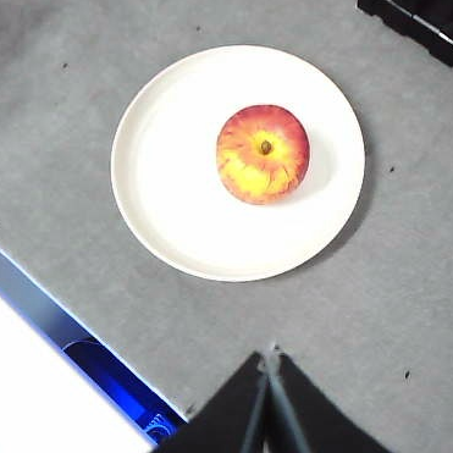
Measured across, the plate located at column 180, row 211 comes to 20.4 cm.
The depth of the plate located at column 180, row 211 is 44.6 cm.
